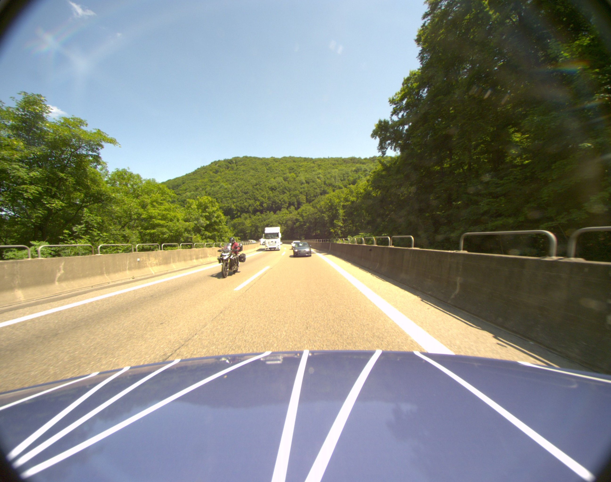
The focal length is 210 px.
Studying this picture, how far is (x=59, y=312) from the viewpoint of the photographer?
18.1ft

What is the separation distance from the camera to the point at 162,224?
21.1 meters

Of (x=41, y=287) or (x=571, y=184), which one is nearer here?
(x=41, y=287)

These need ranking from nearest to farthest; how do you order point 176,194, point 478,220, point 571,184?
point 571,184 → point 478,220 → point 176,194

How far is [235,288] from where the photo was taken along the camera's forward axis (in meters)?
7.75

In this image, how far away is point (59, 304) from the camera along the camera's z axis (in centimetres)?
637

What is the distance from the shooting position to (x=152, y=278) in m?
10.8

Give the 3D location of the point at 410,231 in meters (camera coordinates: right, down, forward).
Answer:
(12.83, -1.45, 26.58)

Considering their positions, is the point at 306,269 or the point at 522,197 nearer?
the point at 306,269

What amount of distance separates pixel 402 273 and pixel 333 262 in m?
7.84

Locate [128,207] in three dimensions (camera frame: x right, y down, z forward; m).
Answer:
(-14.03, -2.82, 16.91)

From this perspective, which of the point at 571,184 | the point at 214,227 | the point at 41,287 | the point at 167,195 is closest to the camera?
the point at 41,287

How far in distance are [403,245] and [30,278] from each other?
3161cm

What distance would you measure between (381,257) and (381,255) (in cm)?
13

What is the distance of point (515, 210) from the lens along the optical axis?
50.3 feet

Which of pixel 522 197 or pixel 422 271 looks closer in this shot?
pixel 422 271

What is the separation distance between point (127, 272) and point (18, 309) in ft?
12.8

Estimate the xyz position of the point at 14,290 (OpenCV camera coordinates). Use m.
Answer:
(-7.98, 1.29, 5.87)

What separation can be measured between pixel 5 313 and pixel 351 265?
12487 millimetres

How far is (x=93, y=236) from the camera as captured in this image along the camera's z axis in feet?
39.2

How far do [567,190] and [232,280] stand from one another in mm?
18637

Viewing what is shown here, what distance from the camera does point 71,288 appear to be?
724 centimetres

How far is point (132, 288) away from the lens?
27.1 feet
